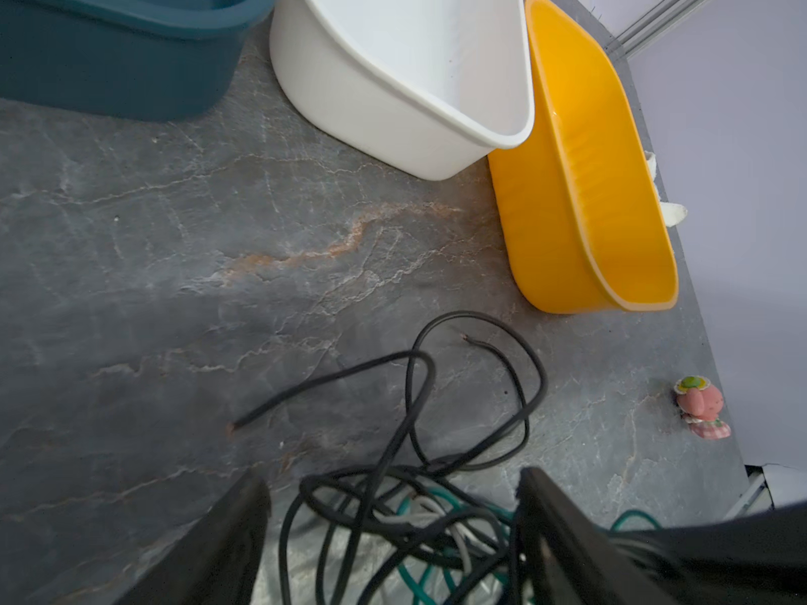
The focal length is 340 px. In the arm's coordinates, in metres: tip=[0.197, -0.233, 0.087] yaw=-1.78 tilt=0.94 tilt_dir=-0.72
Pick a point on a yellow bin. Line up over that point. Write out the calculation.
Yellow bin: at (569, 257)
Spot straight below the gripper: (288, 465)
Offset right in the image: about 0.157 m
Offset up in the image: about 0.111 m
Image right, in the arm's axes = (cos(yaw), sin(yaw)) = (cos(-1.78), sin(-1.78)) = (-0.208, -0.978)
Image up, in the arm's axes = (-sin(yaw), cos(yaw)) = (0.978, -0.208)
Move = offset right * image right + offset up * image up = 0.157 * (-0.208, -0.978) + 0.111 * (0.978, -0.208) = (0.076, -0.177) m
New position = tip + move = (0.197, -0.233) + (0.076, -0.177) = (0.273, -0.410) m
Distance to move = sqrt(0.076^2 + (-0.177)^2) = 0.193 m
Lined up already (within 0.02 m)? 0.193 >= 0.02, so no
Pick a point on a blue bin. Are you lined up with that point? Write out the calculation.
Blue bin: at (135, 59)
Spot straight below the gripper: (288, 465)
Offset right in the image: about -0.079 m
Offset up in the image: about 0.126 m
Image right, in the arm's axes = (cos(yaw), sin(yaw)) = (cos(-1.78), sin(-1.78)) = (-0.208, -0.978)
Image up, in the arm's axes = (-sin(yaw), cos(yaw)) = (0.978, -0.208)
Move = offset right * image right + offset up * image up = -0.079 * (-0.208, -0.978) + 0.126 * (0.978, -0.208) = (0.140, 0.051) m
New position = tip + move = (0.197, -0.233) + (0.140, 0.051) = (0.337, -0.182) m
Distance to move = sqrt(0.140^2 + 0.051^2) = 0.149 m
Lined up (within 0.02 m)? 0.149 >= 0.02, so no
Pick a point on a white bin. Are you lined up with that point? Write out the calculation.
White bin: at (357, 61)
Spot straight below the gripper: (288, 465)
Offset right in the image: about -0.006 m (measured parallel to the ground, though from here the point appears right of the landing spot)
Offset up in the image: about 0.155 m
Image right, in the arm's axes = (cos(yaw), sin(yaw)) = (cos(-1.78), sin(-1.78)) = (-0.208, -0.978)
Image up, in the arm's axes = (-sin(yaw), cos(yaw)) = (0.978, -0.208)
Move = offset right * image right + offset up * image up = -0.006 * (-0.208, -0.978) + 0.155 * (0.978, -0.208) = (0.153, -0.026) m
New position = tip + move = (0.197, -0.233) + (0.153, -0.026) = (0.350, -0.259) m
Distance to move = sqrt(0.153^2 + (-0.026)^2) = 0.155 m
Lined up (within 0.02 m)? 0.155 >= 0.02, so no
